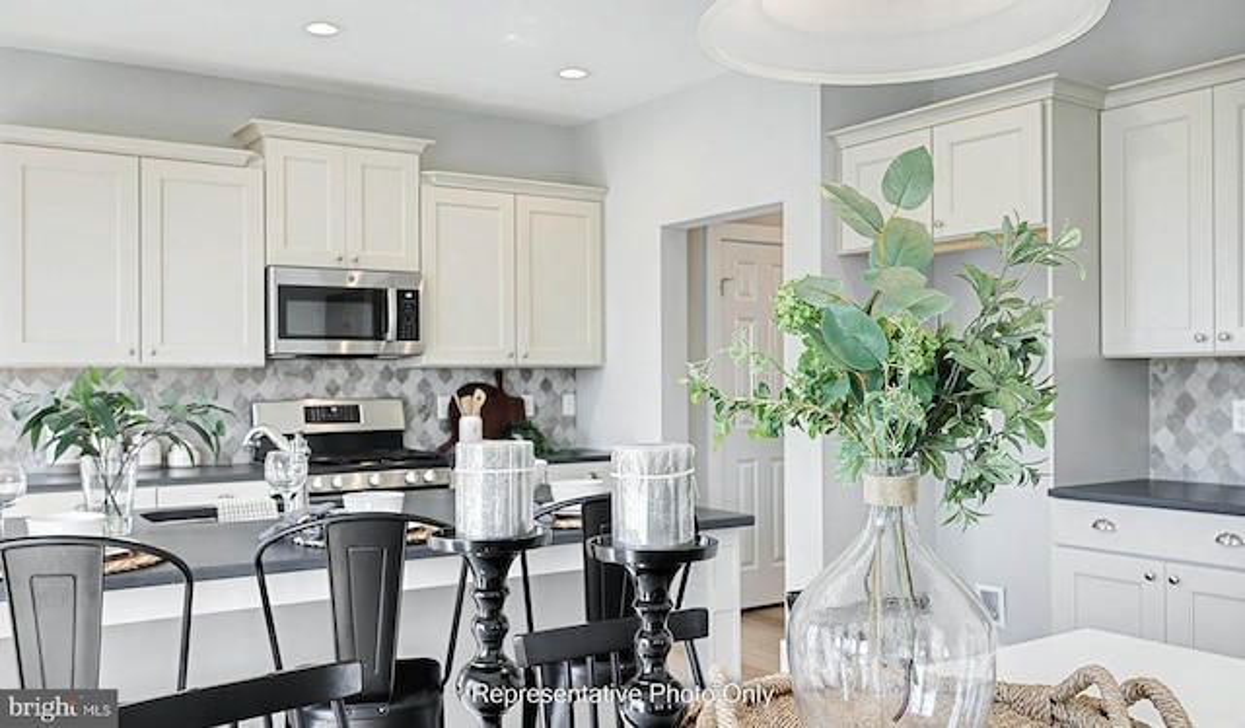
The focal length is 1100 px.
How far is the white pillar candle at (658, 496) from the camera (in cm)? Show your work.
Opposite edges: (653, 443), (653, 549)
Physical size ≈ 9.2 cm
Size in the image = 549 − 443 = 106 px
Depth = focal length × physical size ÷ size in the image = 1100 × 9.2 ÷ 106 = 95.5 cm
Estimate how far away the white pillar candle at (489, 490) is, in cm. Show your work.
Opposite edges: (494, 440), (494, 540)
Physical size ≈ 9.6 cm
Size in the image = 540 − 440 = 100 px
Depth = focal length × physical size ÷ size in the image = 1100 × 9.6 ÷ 100 = 105.6 cm
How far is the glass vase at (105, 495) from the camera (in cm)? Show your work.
Opposite edges: (109, 454), (109, 535)
Physical size ≈ 19.3 cm
Size in the image = 535 − 454 = 81 px
Depth = focal length × physical size ÷ size in the image = 1100 × 19.3 ÷ 81 = 262.1 cm
